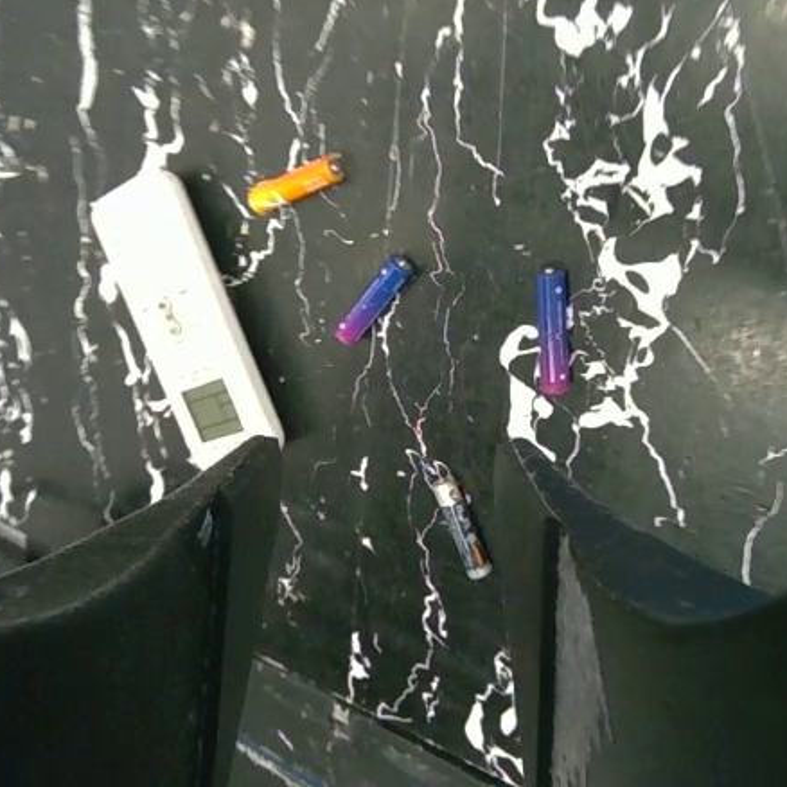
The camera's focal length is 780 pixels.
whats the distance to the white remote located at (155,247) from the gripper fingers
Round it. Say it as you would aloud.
Twenty-two centimetres.
